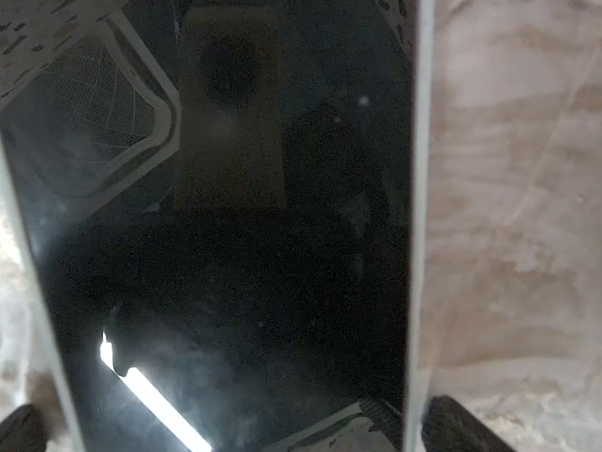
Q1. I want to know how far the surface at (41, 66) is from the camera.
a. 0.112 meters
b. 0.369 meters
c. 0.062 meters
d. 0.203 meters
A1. c

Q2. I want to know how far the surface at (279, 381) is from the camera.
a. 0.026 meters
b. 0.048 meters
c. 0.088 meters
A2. c

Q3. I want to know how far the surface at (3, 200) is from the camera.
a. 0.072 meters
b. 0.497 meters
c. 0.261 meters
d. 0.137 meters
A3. a

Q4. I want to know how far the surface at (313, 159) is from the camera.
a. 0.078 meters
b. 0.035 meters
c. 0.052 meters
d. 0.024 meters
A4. a

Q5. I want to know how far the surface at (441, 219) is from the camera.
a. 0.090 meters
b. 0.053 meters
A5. a

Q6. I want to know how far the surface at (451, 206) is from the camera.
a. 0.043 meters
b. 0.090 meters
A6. b

